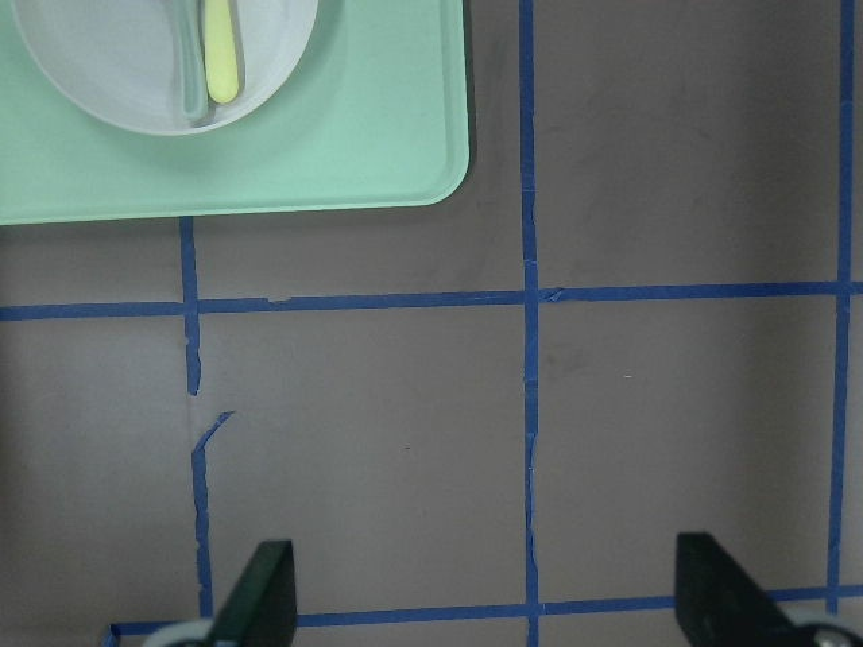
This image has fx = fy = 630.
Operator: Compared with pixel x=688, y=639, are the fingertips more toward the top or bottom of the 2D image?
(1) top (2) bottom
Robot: (1) top
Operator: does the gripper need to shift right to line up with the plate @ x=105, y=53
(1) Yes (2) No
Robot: (2) No
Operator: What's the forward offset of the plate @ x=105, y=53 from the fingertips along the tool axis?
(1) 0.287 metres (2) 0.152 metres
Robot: (1) 0.287 metres
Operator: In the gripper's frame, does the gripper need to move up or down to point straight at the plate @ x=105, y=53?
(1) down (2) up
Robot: (2) up
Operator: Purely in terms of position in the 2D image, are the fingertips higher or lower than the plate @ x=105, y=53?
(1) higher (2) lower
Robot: (2) lower
